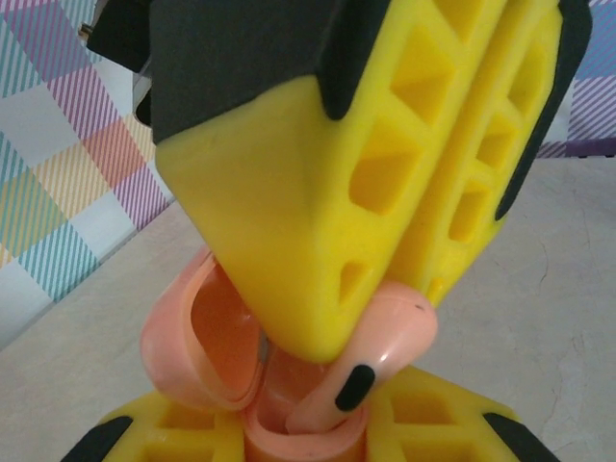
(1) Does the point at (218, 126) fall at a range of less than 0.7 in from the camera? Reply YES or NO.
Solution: NO
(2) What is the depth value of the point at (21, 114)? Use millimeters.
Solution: 505
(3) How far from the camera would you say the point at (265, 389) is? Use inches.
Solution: 2.6
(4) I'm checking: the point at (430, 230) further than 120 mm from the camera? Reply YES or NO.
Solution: NO
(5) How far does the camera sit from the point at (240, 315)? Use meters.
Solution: 0.072
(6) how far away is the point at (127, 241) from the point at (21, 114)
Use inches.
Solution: 9.4
